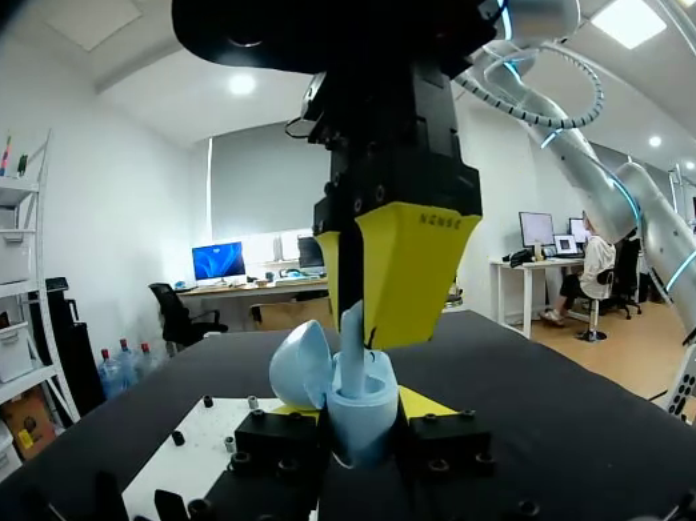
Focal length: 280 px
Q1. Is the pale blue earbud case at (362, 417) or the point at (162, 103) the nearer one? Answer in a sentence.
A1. Weighing the pale blue earbud case at (362, 417) against the point at (162, 103) for camera distance, the nearer is the pale blue earbud case at (362, 417).

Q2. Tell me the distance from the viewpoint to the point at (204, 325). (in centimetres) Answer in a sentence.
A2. The point at (204, 325) appears at a camera distance of 197.0 cm.

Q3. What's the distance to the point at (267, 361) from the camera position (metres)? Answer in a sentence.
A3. The point at (267, 361) sits 0.440 m from the camera.

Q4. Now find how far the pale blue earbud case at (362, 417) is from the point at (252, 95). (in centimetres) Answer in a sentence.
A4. The actual distance between the point at (252, 95) and the pale blue earbud case at (362, 417) is close to 278.1 cm.

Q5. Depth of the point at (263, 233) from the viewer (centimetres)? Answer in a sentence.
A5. From where the picture was taken, the point at (263, 233) is about 288.6 cm away.

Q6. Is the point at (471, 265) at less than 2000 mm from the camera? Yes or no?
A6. no

